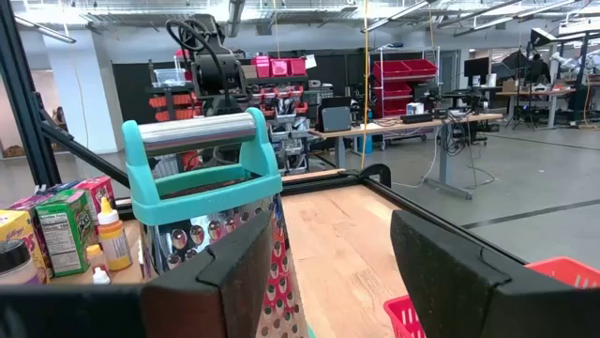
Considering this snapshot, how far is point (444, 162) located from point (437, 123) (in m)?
0.618

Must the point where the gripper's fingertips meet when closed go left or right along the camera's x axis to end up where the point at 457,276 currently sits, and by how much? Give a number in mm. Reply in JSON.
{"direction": "right", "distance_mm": 25}

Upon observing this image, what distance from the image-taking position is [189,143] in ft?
0.759

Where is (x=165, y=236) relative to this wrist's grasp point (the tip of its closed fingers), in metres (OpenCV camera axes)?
(-0.106, 0.027, 0.102)

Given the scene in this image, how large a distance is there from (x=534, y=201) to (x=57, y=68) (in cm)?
646.3

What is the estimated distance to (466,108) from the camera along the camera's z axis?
2.943 m

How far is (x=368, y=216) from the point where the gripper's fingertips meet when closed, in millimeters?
527

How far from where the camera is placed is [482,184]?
3.148 meters

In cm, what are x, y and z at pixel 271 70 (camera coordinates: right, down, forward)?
(-22.6, -74.8, 227.9)

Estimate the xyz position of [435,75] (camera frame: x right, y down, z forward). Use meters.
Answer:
(2.251, -1.589, 5.059)

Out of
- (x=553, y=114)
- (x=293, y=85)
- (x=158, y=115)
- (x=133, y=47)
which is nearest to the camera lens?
(x=293, y=85)

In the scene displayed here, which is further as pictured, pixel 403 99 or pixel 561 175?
pixel 403 99

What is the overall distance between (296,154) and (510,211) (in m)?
1.835

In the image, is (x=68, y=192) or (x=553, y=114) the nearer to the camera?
(x=68, y=192)

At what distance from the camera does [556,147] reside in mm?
4349

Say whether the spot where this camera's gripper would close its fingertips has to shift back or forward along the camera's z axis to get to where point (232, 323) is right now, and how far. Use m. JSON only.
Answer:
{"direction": "back", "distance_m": 0.044}

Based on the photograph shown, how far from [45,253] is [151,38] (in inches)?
208.29

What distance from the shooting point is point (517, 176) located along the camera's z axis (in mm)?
3311

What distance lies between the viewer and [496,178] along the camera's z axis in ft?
10.831

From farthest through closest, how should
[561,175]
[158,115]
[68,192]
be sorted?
[561,175]
[158,115]
[68,192]

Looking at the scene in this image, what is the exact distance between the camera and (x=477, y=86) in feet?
15.138

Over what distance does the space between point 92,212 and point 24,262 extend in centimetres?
19.8

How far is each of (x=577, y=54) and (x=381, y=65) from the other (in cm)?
321.4

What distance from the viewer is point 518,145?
463.3cm

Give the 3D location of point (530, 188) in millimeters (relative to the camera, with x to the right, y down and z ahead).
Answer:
(2254, 176, 2955)

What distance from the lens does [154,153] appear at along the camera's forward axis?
220mm

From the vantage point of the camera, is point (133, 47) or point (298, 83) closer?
point (298, 83)
